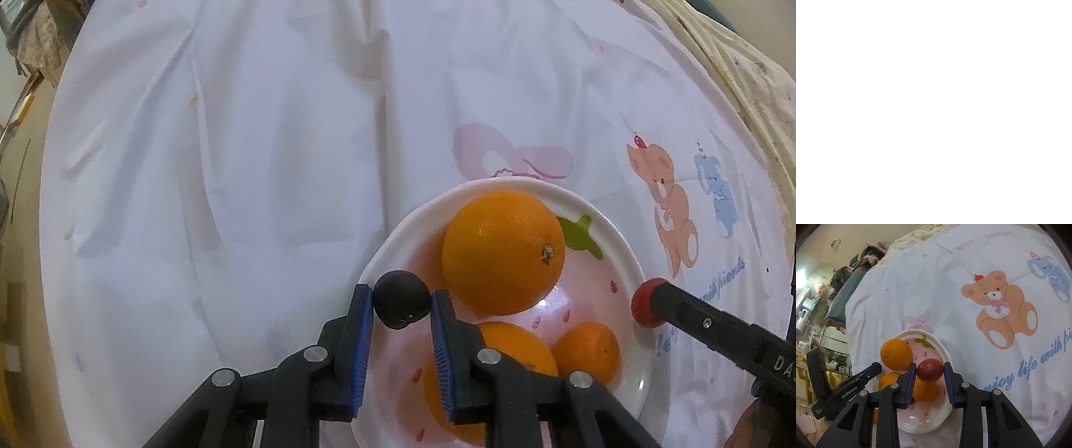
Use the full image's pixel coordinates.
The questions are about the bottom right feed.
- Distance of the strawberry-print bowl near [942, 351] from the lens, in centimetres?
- 14.9 centimetres
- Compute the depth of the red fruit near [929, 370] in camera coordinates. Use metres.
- 0.112 metres
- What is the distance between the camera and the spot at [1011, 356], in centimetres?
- 10.6 centimetres
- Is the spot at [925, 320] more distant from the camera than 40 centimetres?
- No
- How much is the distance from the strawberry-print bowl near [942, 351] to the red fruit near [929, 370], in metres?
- 0.045 metres
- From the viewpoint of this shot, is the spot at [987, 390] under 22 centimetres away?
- Yes
